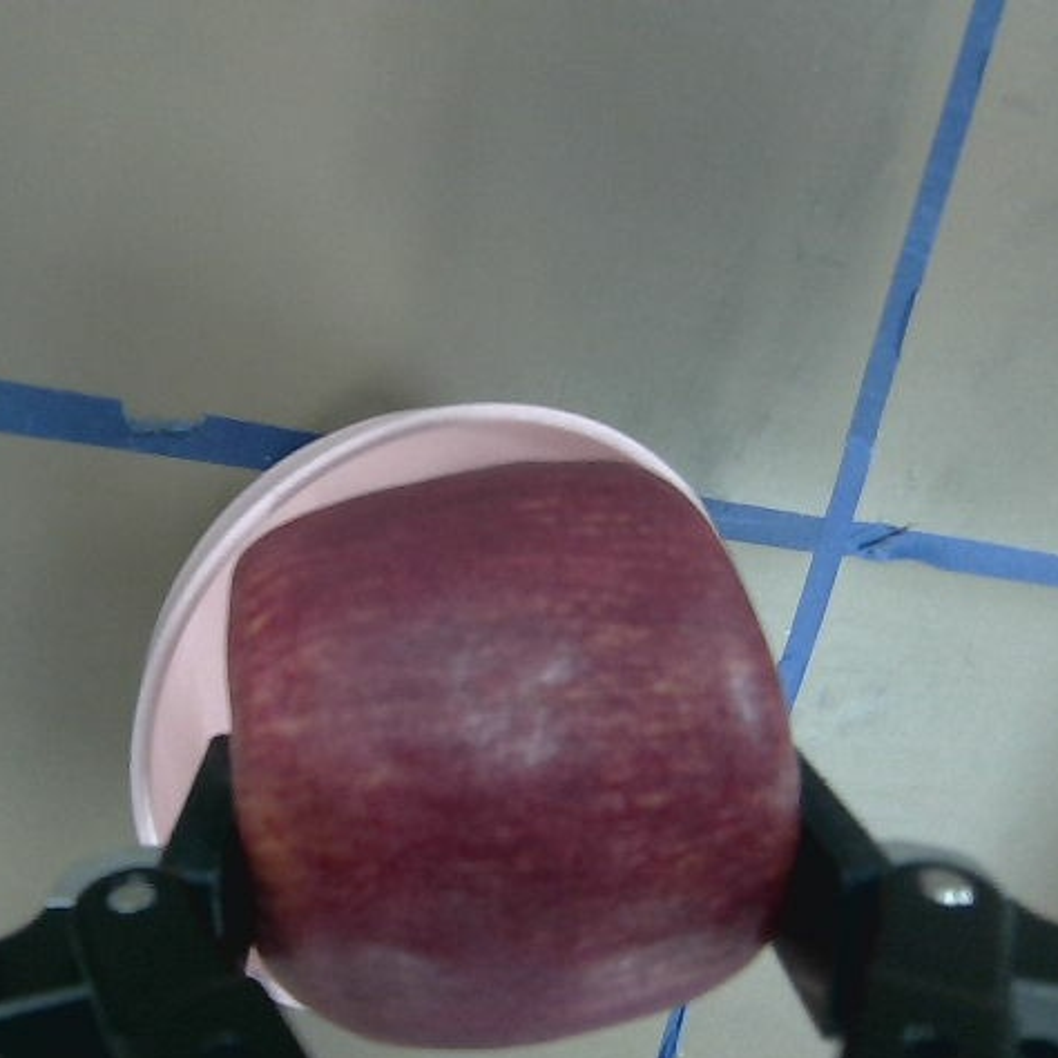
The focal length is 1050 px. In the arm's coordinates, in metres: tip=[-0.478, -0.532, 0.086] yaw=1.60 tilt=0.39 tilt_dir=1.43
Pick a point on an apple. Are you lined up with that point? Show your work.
Apple: pixel (516, 748)
Where the gripper would land: (497, 785)
Gap right in the image: about -0.012 m
Gap up in the image: about 0.024 m
Image right, in the arm's axes = (cos(yaw), sin(yaw)) = (cos(1.60), sin(1.60)) = (-0.029, 1.000)
Image up, in the arm's axes = (-sin(yaw), cos(yaw)) = (-1.000, -0.029)
Move = gap right * image right + gap up * image up = -0.012 * (-0.029, 1.000) + 0.024 * (-1.000, -0.029) = (-0.024, -0.013) m
Goal = tip + move = (-0.478, -0.532) + (-0.024, -0.013) = (-0.502, -0.545) m
Distance to move = sqrt((-0.024)^2 + (-0.013)^2) = 0.027 m
Lined up (within 0.02 m)? 0.027 >= 0.02, so no
